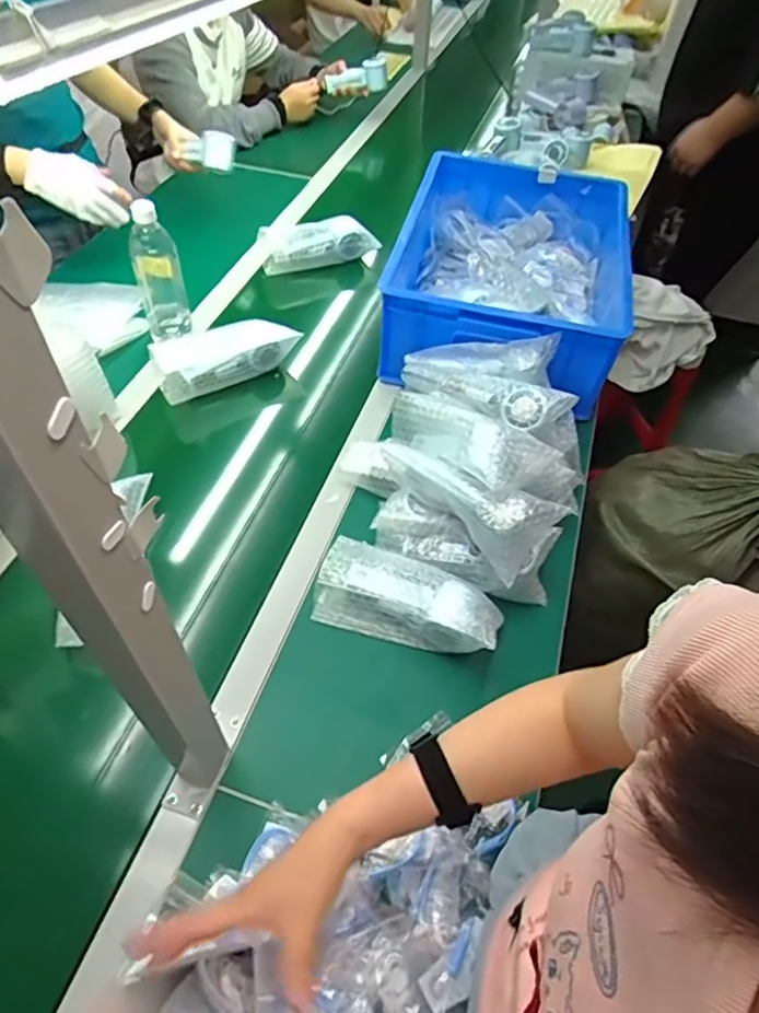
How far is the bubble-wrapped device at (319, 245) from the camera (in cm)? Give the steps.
Opposite edges: (264, 261), (381, 243)
Physical size ≈ 22.0 cm
Size in pixels = √((381 − 264)² + (261 − 243)²) = 118 px
Focal length ≈ 620 px
Distance = focal length × physical size / size in pixels = 620 × 22.0 / 118 = 115.6 cm
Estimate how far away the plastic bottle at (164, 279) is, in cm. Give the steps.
Opposite edges: (140, 198), (175, 338)
Physical size ≈ 21.5 cm
Size in pixels = √((175 − 140)² + (338 − 198)²) = 144 px
Distance = focal length × physical size / size in pixels = 620 × 21.5 / 144 = 92.6 cm
